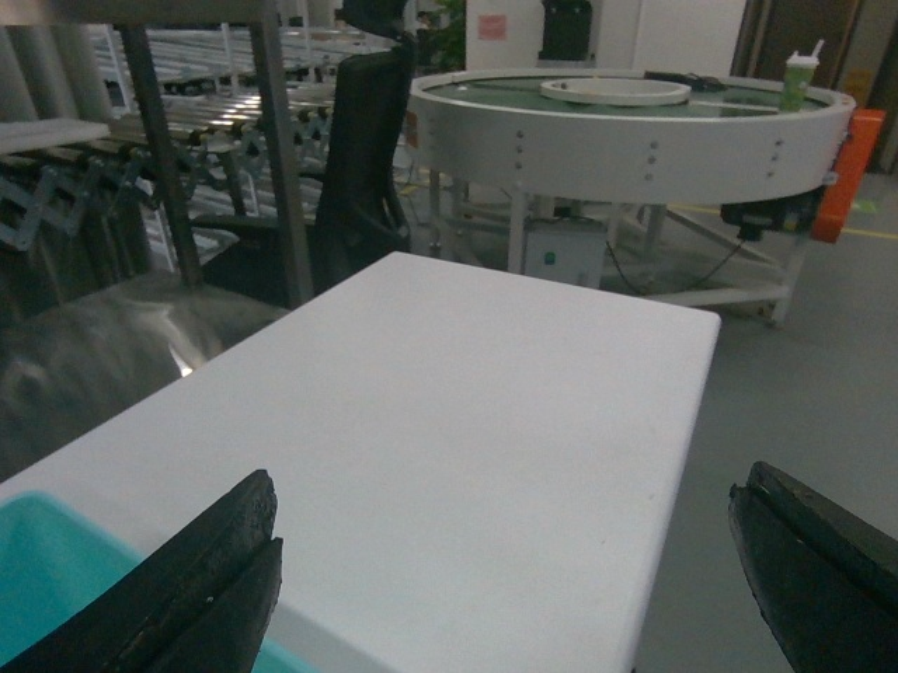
**fingertips to the light turquoise plastic box @ (49, 574) under 20 centimetres? Write 1 for yes and 0 for no.**
0

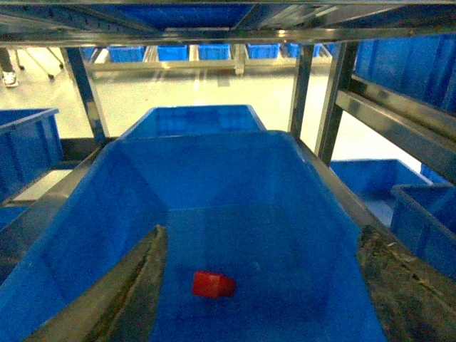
**fingertips to the red block under 20 centimetres? Write 1 for yes and 0 for no.**
0

